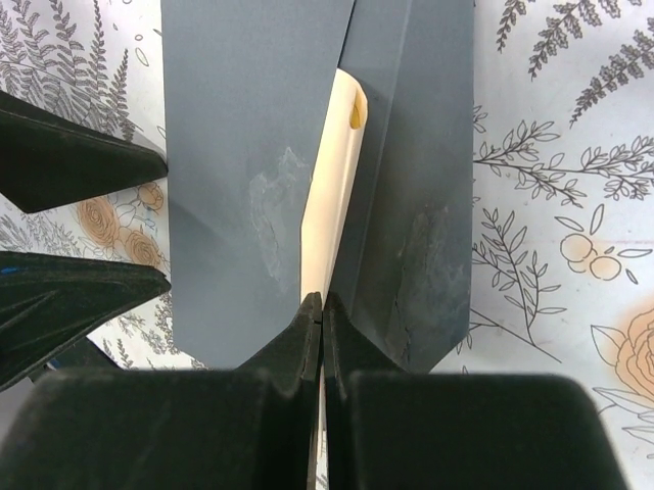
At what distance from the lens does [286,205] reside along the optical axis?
0.18m

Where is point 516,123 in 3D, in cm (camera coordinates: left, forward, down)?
(-5.9, 12.4, -3.9)

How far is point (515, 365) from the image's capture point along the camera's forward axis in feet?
0.50

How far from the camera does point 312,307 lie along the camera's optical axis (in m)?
0.13

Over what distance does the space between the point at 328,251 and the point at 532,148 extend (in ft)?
0.26

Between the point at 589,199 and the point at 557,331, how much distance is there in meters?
0.05

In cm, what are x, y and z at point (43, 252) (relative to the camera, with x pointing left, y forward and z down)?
(21.0, 29.4, 0.2)

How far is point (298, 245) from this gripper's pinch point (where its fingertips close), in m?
0.04

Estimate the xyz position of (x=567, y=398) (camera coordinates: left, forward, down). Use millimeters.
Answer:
(-20, 33, 12)

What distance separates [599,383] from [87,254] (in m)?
0.29

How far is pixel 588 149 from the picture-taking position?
0.12m

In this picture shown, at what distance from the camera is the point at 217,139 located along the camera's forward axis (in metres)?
0.18

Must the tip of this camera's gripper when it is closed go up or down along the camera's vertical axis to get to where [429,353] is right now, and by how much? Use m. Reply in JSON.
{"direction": "down", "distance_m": 0.025}

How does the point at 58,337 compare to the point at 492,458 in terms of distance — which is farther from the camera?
the point at 58,337

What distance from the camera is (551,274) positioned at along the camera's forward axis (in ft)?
0.44

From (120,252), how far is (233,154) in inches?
4.66

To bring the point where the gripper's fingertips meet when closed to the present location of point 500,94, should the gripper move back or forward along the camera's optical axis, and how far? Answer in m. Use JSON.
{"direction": "back", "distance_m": 0.026}

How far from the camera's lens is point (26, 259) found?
130mm

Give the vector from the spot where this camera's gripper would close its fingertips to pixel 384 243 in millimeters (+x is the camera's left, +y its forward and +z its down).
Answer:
(-24, 8, -21)

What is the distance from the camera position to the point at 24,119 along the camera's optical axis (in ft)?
0.54

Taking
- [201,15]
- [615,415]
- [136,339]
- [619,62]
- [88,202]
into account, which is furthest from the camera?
[136,339]

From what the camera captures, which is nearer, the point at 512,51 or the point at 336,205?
the point at 512,51

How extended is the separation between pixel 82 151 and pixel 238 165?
72mm

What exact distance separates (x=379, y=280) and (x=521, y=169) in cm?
6.7

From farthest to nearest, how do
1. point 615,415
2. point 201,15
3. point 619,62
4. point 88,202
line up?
1. point 88,202
2. point 201,15
3. point 615,415
4. point 619,62

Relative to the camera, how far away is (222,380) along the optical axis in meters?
0.03

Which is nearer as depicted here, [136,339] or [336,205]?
[336,205]
